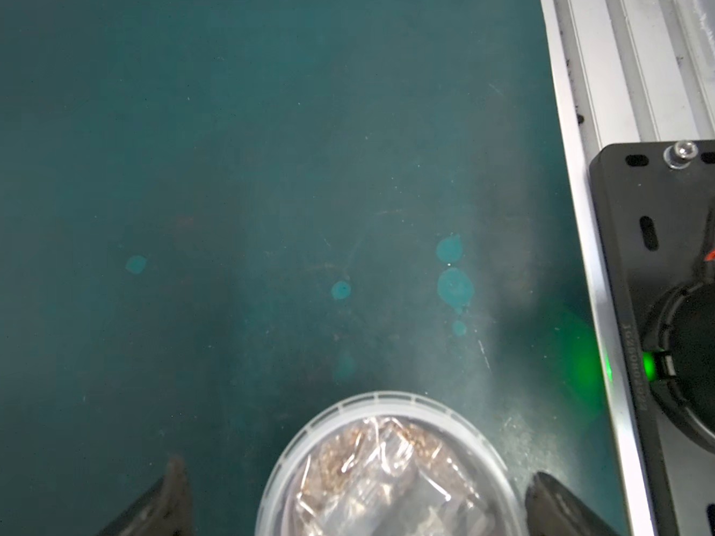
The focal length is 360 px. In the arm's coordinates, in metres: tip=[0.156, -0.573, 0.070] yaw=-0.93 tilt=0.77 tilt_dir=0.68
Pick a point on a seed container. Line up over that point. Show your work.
Seed container: at (394, 511)
Going straight down, the gripper lands at: (359, 491)
Error right in the picture ≈ 0.008 m
Error up in the picture ≈ -0.004 m
Picture right, in the arm's axes = (cos(yaw), sin(yaw)) = (cos(-0.93), sin(-0.93)) = (0.598, -0.802)
Picture up, in the arm's axes = (-sin(yaw), cos(yaw)) = (0.802, 0.598)
Move = error right · picture right + error up · picture up = 0.008 · (0.598, -0.802) + (-0.004) · (0.802, 0.598) = (0.002, -0.009) m
Goal = tip + move = (0.156, -0.573) + (0.002, -0.009) = (0.158, -0.582) m
Distance to move = √(0.002² + (-0.009)²) = 0.009 m
Already lined up (within 0.02 m)? 0.009 < 0.02, so yes
